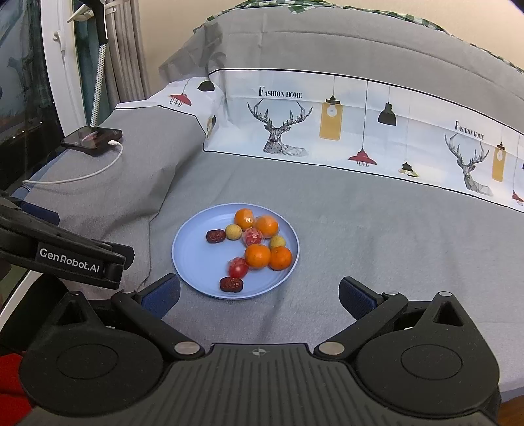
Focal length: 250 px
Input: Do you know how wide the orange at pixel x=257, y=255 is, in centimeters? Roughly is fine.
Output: About 4 centimeters.
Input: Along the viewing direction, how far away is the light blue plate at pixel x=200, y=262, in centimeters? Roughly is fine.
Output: It's roughly 37 centimeters from the lens.
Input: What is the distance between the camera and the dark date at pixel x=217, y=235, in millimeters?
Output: 400 millimeters from the camera.
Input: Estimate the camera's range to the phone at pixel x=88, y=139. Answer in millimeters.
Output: It's 369 millimeters away.
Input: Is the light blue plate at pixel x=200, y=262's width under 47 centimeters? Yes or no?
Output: yes
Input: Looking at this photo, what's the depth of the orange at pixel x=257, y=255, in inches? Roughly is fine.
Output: 13 inches from the camera.
